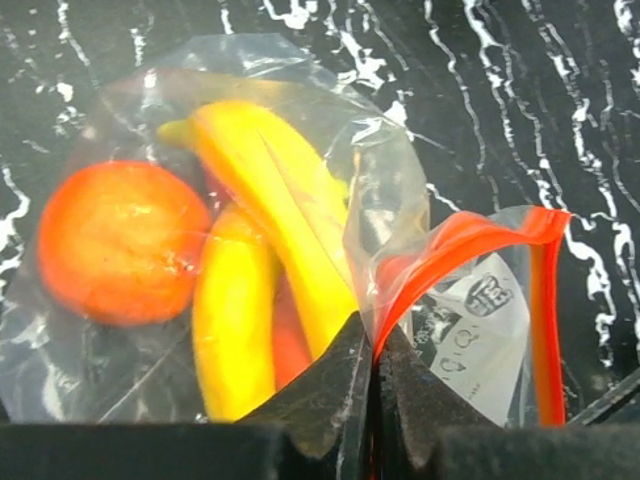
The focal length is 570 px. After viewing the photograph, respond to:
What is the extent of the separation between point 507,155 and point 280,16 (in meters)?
0.175

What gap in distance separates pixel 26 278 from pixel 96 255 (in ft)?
0.152

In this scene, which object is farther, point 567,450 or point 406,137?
point 406,137

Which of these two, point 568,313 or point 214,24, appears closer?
point 214,24

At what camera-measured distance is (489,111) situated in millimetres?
384

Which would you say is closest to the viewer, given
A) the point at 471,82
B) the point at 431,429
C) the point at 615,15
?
the point at 431,429

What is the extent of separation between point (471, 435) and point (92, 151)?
290 mm

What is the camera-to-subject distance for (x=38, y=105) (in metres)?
0.289

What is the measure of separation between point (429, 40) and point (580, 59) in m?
0.136

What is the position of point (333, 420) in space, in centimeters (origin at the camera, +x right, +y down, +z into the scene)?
(0.2, 2.6, 8.2)

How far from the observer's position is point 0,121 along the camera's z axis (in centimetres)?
28.2

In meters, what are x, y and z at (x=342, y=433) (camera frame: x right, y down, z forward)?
(0.003, 0.028, 0.081)

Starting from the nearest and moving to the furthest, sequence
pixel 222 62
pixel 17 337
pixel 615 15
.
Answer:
1. pixel 17 337
2. pixel 222 62
3. pixel 615 15

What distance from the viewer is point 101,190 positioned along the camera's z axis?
0.863 ft

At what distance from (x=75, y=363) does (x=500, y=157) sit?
0.285 meters

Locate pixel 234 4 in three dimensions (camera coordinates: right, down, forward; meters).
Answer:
(-0.046, -0.131, 0.329)

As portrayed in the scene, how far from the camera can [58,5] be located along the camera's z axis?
297 mm

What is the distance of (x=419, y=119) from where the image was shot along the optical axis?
36.4cm

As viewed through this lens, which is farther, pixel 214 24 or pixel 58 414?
pixel 214 24

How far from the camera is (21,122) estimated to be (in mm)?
285

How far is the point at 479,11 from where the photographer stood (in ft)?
1.281

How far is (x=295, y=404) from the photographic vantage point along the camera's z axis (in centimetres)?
8.8

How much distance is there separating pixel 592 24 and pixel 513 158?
5.66 inches
